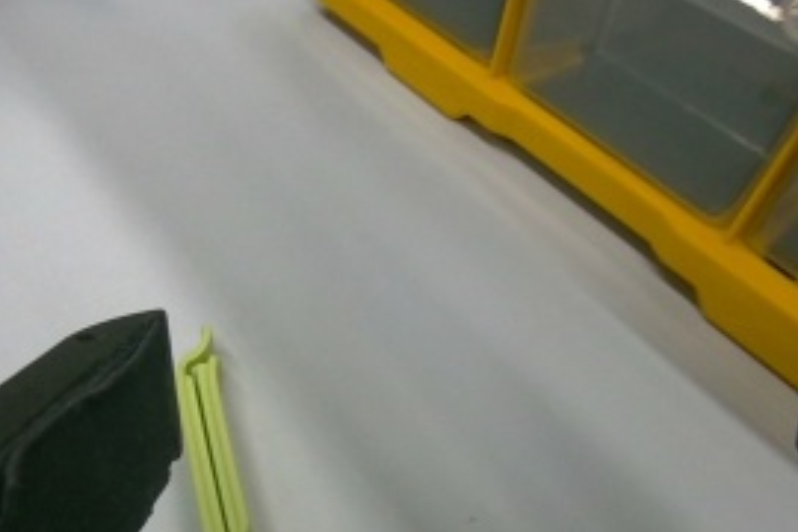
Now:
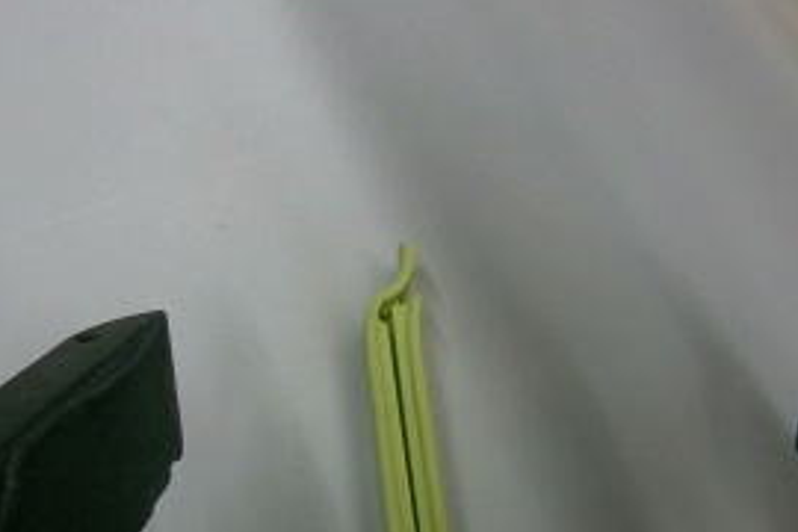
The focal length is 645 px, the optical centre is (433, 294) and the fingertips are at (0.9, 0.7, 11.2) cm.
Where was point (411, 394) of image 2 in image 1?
[211, 416]
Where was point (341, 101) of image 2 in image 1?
[160, 253]
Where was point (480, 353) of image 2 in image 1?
[271, 395]
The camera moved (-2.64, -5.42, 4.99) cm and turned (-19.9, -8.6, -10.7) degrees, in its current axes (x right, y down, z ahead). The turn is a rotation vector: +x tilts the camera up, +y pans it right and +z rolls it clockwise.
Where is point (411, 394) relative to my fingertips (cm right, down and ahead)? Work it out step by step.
In image 1: (211, 416)
Lens distortion: small
Corrected for the turn = (211, 416) rotated by (19.9, 8.6, 10.7) degrees = (317, 157)
Disparity in y = 157 - 394 = -237 px
Pixels from centre = 157 - 294 = -137 px
Depth = (focal length * move down - pixels from centre * move ahead) / disparity = (645 * (-5.42) - (-137) * 4.99) / (-237) = (-3495.9 - (-683.63)) / (-237) = -2812.27 / (-237) = 11.9 cm
Right of the camera = (x - centre x) * depth / focal length = (411 - 433) * 11.9 / 645 = -0.4 cm
Down from the camera = (y - centre y) * depth / focal length = (394 - 294) * 11.9 / 645 = 1.8 cm
Offset = (right, down, depth) - fingertips = (-0.4, 1.8, 11.9) - (0.9, 0.7, 11.2) = (-1.3, 1.1, 0.7) cm
Between the fingers? maybe
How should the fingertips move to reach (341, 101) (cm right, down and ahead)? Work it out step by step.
In image 1: (160, 253)
Lens distortion: small
Corrected for the turn = (160, 253) rotated by (19.9, 8.6, 10.7) degrees = (282, -23)
Disparity in y = -23 - 101 = -124 px
Pixels from centre = -23 - 294 = -317 px
Depth = (focal length * move down - pixels from centre * move ahead) / disparity = (645 * (-5.42) - (-317) * 4.99) / (-124) = (-3495.9 - (-1581.83)) / (-124) = -1914.07 / (-124) = 15.4 cm
Right of the camera = (x - centre x) * depth / focal length = (341 - 433) * 15.4 / 645 = -2.2 cm
Down from the camera = (y - centre y) * depth / focal length = (101 - 294) * 15.4 / 645 = -4.6 cm
Offset = (right, down, depth) - fingertips = (-2.2, -4.6, 15.4) - (0.9, 0.7, 11.2) = (-3.1, -5.3, 4.2) cm
Between the fingers? no
